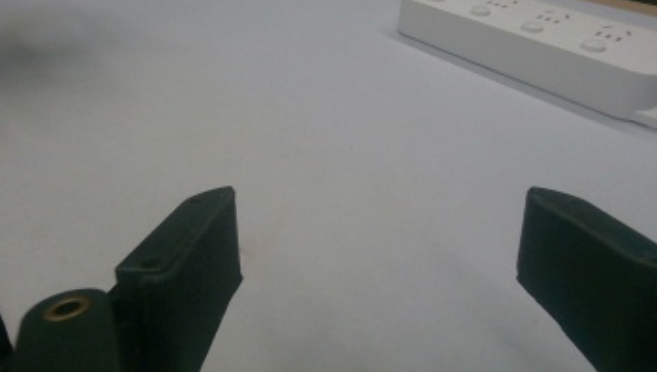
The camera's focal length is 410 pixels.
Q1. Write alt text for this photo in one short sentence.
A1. An open robot gripper faces a pale surface with a power strip at the upper right.

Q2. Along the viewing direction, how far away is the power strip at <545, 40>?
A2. 10.2 inches

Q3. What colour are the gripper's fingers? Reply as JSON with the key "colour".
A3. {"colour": "dark green"}

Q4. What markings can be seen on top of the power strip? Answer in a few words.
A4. Groups of socket slots

